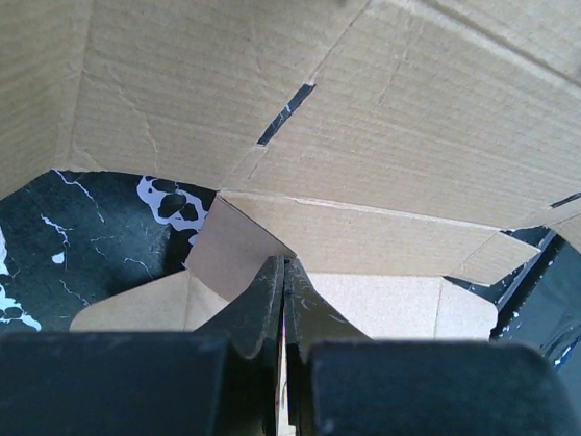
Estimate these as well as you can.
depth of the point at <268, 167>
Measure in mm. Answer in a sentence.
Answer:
The point at <268, 167> appears at a camera distance of 137 mm.
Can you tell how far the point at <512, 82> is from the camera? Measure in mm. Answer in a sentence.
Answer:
Relative to the camera, the point at <512, 82> sits at a depth of 116 mm.
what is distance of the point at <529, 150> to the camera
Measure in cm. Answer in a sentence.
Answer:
In this image, the depth of the point at <529, 150> is roughly 15.0 cm.
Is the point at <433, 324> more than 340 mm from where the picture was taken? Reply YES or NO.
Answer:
NO
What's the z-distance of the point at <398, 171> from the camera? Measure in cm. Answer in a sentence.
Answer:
The range from the camera to the point at <398, 171> is 15.0 cm.
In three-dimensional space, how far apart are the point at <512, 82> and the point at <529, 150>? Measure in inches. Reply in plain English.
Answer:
Straight-line distance, the point at <512, 82> to the point at <529, 150>: 1.7 in.
